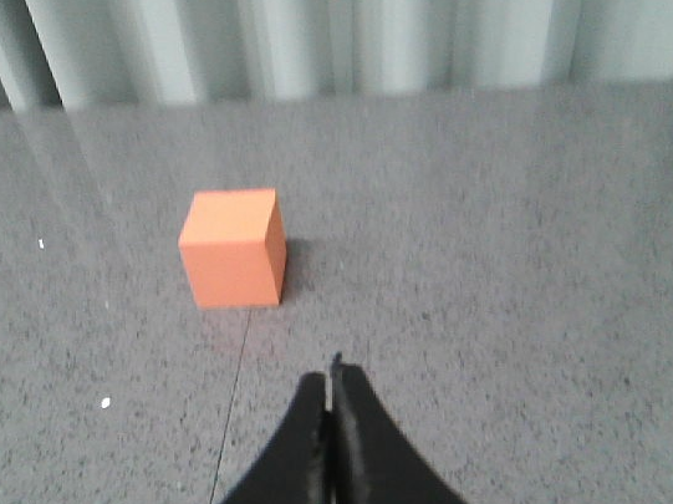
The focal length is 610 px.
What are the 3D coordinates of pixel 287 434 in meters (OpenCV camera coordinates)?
(-0.007, 0.026, 0.089)

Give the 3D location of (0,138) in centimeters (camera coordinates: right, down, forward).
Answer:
(-36.9, -12.4, 67.0)

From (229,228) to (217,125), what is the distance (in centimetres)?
28.2

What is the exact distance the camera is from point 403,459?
0.082 m

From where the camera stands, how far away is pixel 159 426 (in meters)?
0.368

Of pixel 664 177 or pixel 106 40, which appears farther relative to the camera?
pixel 106 40

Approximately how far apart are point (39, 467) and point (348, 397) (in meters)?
0.321

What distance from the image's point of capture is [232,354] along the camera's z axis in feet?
1.340

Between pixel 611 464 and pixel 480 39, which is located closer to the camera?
pixel 611 464

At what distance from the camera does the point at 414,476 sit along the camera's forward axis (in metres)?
0.078

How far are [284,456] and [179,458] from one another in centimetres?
29.4

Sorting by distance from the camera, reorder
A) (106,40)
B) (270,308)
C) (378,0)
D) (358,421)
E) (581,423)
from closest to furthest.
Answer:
(358,421) → (581,423) → (270,308) → (378,0) → (106,40)

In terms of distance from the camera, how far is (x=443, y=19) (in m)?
0.664

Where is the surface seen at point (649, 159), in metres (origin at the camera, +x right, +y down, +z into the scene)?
(0.277, -0.081, 0.552)

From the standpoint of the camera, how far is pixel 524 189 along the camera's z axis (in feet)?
1.742

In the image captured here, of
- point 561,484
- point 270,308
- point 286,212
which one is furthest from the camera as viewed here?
point 286,212

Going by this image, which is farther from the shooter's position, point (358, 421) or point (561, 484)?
point (561, 484)

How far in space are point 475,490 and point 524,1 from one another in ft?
1.677

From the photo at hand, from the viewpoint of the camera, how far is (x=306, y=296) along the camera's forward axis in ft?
1.463

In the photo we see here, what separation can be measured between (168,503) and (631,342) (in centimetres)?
29.5

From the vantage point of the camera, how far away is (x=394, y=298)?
439mm

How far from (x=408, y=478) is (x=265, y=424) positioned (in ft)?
0.989

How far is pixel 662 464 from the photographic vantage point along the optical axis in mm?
332
